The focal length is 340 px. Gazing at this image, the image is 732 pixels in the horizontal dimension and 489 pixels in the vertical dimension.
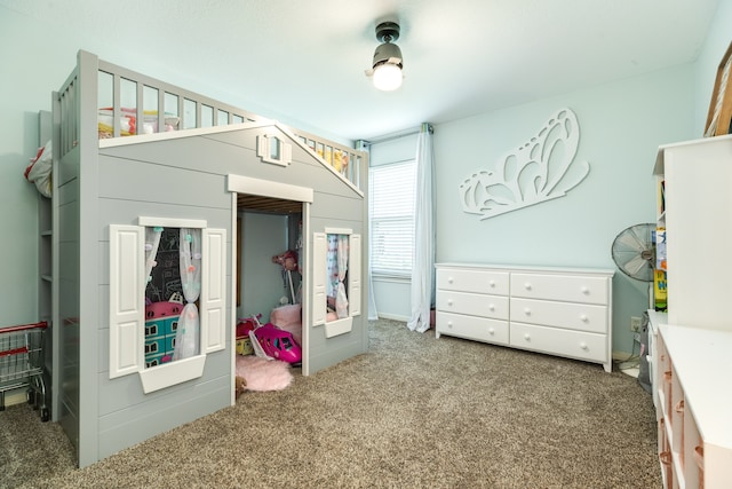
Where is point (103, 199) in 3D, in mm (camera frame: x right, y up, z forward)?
(-1271, 216, 1655)

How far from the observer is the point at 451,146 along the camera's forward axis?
4145 mm

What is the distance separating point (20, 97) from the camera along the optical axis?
87.0 inches

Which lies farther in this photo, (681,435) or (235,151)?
(235,151)

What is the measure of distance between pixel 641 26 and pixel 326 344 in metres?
3.24

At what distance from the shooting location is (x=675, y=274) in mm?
1682

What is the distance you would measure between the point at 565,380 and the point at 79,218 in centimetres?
322

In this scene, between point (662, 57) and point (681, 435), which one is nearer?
point (681, 435)

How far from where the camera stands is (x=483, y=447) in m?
1.75

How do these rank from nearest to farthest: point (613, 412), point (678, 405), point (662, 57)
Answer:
point (678, 405) < point (613, 412) < point (662, 57)

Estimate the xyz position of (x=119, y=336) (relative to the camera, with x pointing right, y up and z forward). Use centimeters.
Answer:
(-122, -45, 169)

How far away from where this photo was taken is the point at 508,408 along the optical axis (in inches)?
85.1

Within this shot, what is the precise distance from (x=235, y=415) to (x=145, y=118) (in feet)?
5.91

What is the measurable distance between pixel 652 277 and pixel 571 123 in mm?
1621

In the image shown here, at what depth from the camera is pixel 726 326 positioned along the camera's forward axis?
5.23ft

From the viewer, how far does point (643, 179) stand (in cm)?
300

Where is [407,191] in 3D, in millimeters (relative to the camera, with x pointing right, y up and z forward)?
(552, 695, 4520)

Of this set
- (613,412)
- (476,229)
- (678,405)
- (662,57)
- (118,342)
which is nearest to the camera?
(678,405)

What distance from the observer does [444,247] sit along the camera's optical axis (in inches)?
166

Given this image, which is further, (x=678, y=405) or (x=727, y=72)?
(x=727, y=72)

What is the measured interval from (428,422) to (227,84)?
3281 millimetres

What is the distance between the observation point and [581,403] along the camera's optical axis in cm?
222

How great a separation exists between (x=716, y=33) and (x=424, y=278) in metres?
3.02
